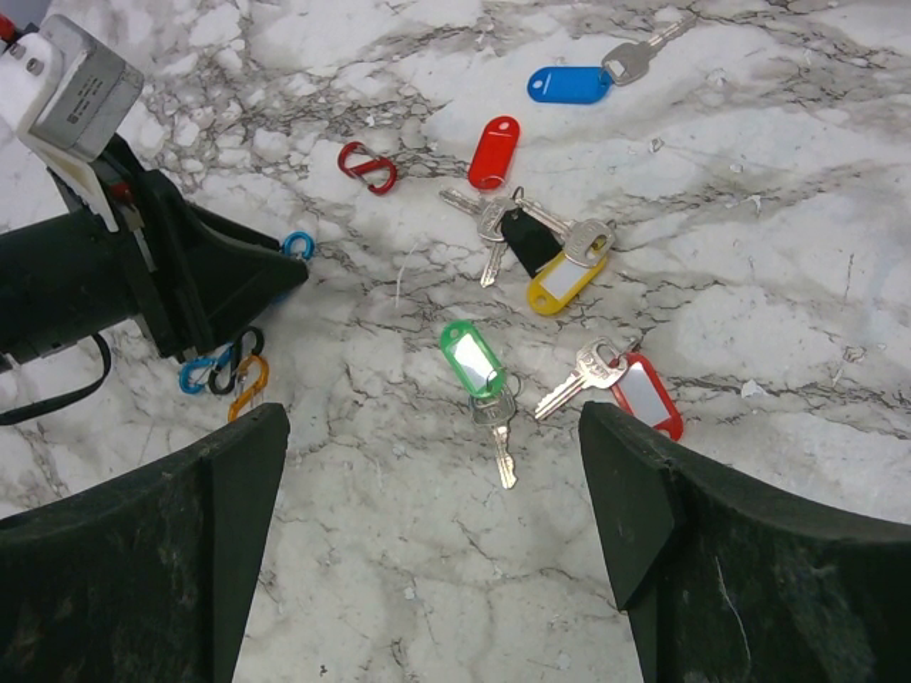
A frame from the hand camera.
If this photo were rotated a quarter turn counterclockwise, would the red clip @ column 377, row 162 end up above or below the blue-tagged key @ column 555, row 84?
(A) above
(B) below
B
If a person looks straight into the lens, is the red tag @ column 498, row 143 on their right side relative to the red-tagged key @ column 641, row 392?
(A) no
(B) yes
B
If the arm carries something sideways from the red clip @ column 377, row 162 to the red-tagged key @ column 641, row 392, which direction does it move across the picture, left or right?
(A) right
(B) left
A
